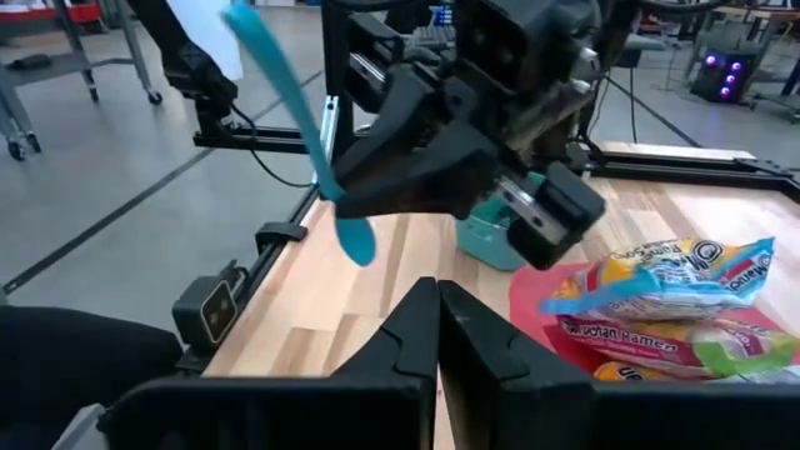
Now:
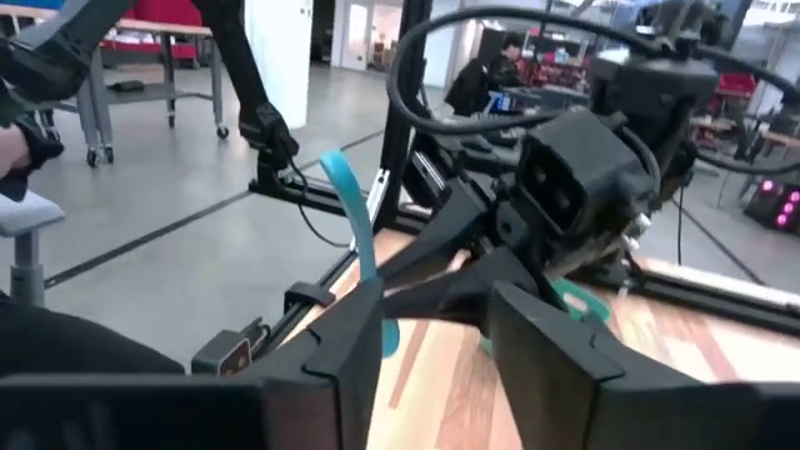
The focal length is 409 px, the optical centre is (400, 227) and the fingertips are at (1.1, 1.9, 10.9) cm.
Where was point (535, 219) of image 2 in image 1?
[483, 86]
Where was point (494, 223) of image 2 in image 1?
[443, 100]
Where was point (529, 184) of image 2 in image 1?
[469, 50]
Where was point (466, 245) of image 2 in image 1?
[421, 136]
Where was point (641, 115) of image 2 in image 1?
out of view
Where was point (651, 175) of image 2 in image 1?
[589, 4]
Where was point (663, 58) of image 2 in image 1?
out of view
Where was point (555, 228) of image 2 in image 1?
[504, 90]
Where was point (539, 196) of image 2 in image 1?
[482, 62]
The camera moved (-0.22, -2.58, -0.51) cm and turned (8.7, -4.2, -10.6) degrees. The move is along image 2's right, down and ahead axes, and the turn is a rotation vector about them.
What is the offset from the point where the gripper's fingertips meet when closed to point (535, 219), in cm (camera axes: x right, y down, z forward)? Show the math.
In image 1: (483, 86)
Lens distortion: small
Without the rotation = (483, 86) rotated by (-8.7, 4.2, 10.6) degrees = (530, 170)
Shift in y = 170 - 219 = -49 px
Pixels from centre = 170 - 227 = -57 px
Depth = (focal length * move down - pixels from centre * move ahead) / shift = (409 * (-2.58) - (-57) * (-0.51)) / (-49) = (-1055.22 - 29.07) / (-49) = -1084.29 / (-49) = 22.1 cm
Right of the camera = (x - centre x) * depth / focal length = (535 - 400) * 22.1 / 409 = 7.3 cm
Down from the camera = (y - centre y) * depth / focal length = (219 - 227) * 22.1 / 409 = -0.4 cm
From the fingertips = (right, down, depth) - fingertips = (7.3, -0.4, 22.1) - (1.1, 1.9, 10.9) = (6.2, -2.3, 11.2) cm
Is that point where the fingertips would close? no
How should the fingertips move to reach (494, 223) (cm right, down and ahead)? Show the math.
In image 1: (443, 100)
Lens distortion: small
Without the rotation = (443, 100) rotated by (-8.7, 4.2, 10.6) degrees = (488, 177)
Shift in y = 177 - 223 = -46 px
Pixels from centre = 177 - 227 = -50 px
Depth = (focal length * move down - pixels from centre * move ahead) / shift = (409 * (-2.58) - (-50) * (-0.51)) / (-46) = (-1055.22 - 25.5) / (-46) = -1080.72 / (-46) = 23.5 cm
Right of the camera = (x - centre x) * depth / focal length = (494 - 400) * 23.5 / 409 = 5.4 cm
Down from the camera = (y - centre y) * depth / focal length = (223 - 227) * 23.5 / 409 = -0.2 cm
From the fingertips = (right, down, depth) - fingertips = (5.4, -0.2, 23.5) - (1.1, 1.9, 10.9) = (4.3, -2.1, 12.6) cm
Is that point where the fingertips would close? no
